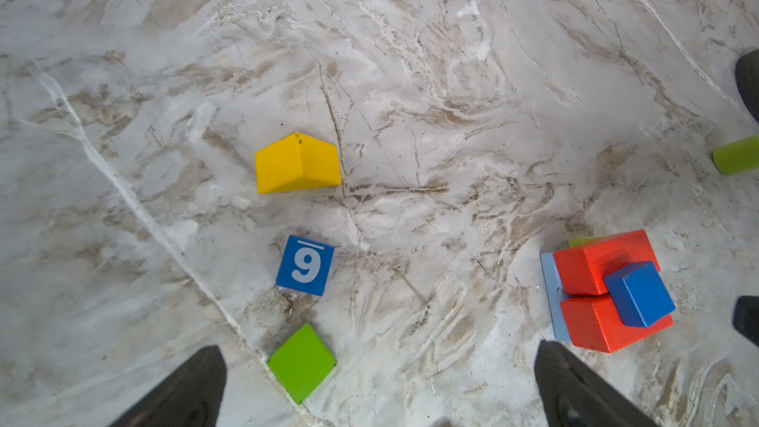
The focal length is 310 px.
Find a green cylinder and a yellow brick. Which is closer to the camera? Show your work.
Green cylinder: at (746, 153), depth ≈ 30.9 cm
Yellow brick: at (298, 163), depth ≈ 20.0 cm
Depths: 20.0 < 30.9
Closer: yellow brick
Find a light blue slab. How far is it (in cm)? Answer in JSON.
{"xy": [552, 298], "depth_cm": 24.2}
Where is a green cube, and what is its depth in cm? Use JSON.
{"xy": [302, 362], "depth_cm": 18.4}
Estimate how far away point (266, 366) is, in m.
0.192
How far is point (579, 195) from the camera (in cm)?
28.0
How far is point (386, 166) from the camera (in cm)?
24.5
